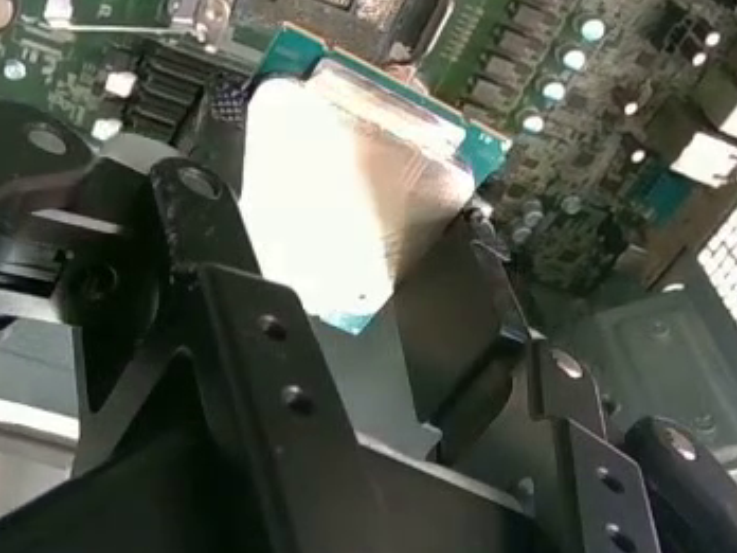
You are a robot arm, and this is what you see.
Q: In three-dimensional space, how far apart are the surface at 221,386 and the surface at 547,179?
Options: 28.9 cm | 15.8 cm
A: 28.9 cm
Q: In three-dimensional space, how far apart are the surface at 358,282 and the surface at 466,460?
Options: 8.5 cm | 5.1 cm
A: 5.1 cm
Q: In three-dimensional space, how far apart are the surface at 187,488 and the surface at 316,217?
Options: 8.2 cm | 14.8 cm
A: 8.2 cm
Q: Estimate the camera's range to the surface at 358,282.
Options: 31.7 cm | 125.8 cm | 15.9 cm | 63.2 cm
A: 15.9 cm
